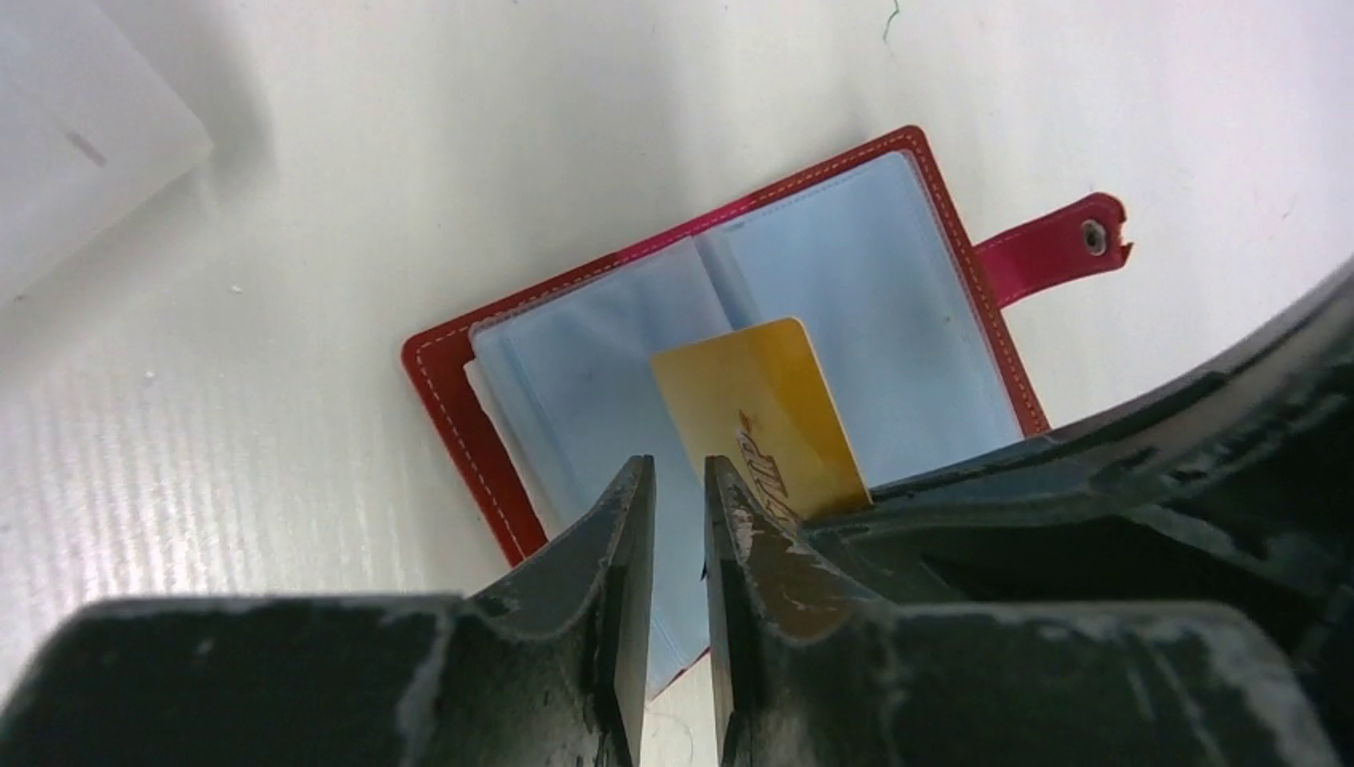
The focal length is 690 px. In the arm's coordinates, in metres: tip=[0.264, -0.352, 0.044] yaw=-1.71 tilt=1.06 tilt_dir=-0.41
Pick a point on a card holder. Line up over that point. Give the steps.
Card holder: pixel (462, 398)
Where the gripper would land: (630, 471)
Gap right in the image ≈ -0.042 m
Gap up in the image ≈ 0.017 m
Image right, in the arm's axes = (cos(yaw), sin(yaw)) = (cos(-1.71), sin(-1.71)) = (-0.139, -0.990)
Image up, in the arm's axes = (-sin(yaw), cos(yaw)) = (0.990, -0.139)
Move = gap right × image right + gap up × image up = -0.042 × (-0.139, -0.990) + 0.017 × (0.990, -0.139) = (0.023, 0.039) m
Goal = tip + move = (0.264, -0.352) + (0.023, 0.039) = (0.287, -0.313) m
Distance to move = √(0.023² + 0.039²) = 0.045 m
Already lined up (within 0.02 m)? 0.045 ≥ 0.02, so no
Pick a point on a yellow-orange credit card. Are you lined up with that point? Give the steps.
Yellow-orange credit card: pixel (757, 417)
Where the gripper would land: (630, 471)
Gap right in the image ≈ 0.015 m
Gap up in the image ≈ 0.011 m
Image right, in the arm's axes = (cos(yaw), sin(yaw)) = (cos(-1.71), sin(-1.71)) = (-0.139, -0.990)
Image up, in the arm's axes = (-sin(yaw), cos(yaw)) = (0.990, -0.139)
Move = gap right × image right + gap up × image up = 0.015 × (-0.139, -0.990) + 0.011 × (0.990, -0.139) = (0.009, -0.016) m
Goal = tip + move = (0.264, -0.352) + (0.009, -0.016) = (0.273, -0.368) m
Distance to move = √(0.009² + (-0.016)²) = 0.018 m
Lined up (within 0.02 m)? 0.018 < 0.02, so yes
